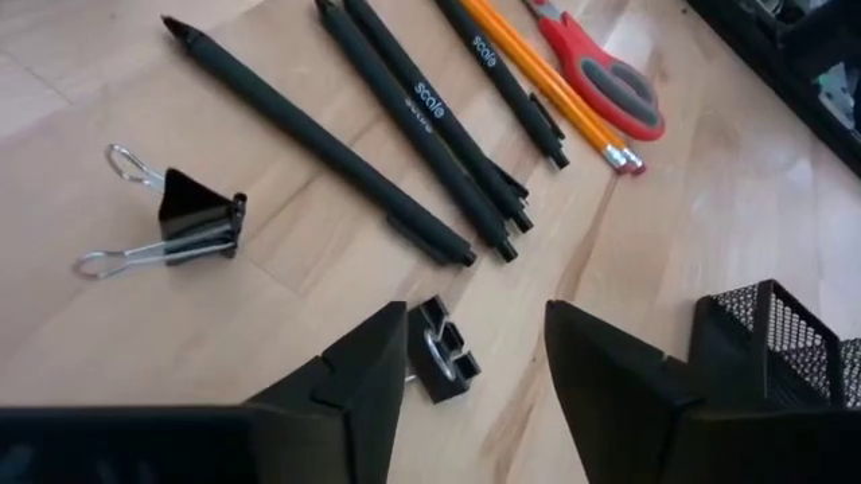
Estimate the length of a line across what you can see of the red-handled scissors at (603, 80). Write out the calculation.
Real size ≈ 9.8 cm
Edge pixels: (539, 28), (664, 130)
Size in pixels = √((664 - 539)² + (130 - 28)²) = 161 px
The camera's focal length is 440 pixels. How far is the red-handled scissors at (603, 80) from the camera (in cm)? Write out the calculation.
Depth = focal length · real size / size in pixels = 440 · 9.8 / 161 = 26.8 cm
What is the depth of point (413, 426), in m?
0.143
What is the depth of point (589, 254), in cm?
21.4
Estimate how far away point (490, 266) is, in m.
0.183
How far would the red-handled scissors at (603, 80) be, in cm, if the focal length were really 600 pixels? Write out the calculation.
Depth = focal length · real size / size in pixels = 600 · 9.8 / 161 = 36.5 cm
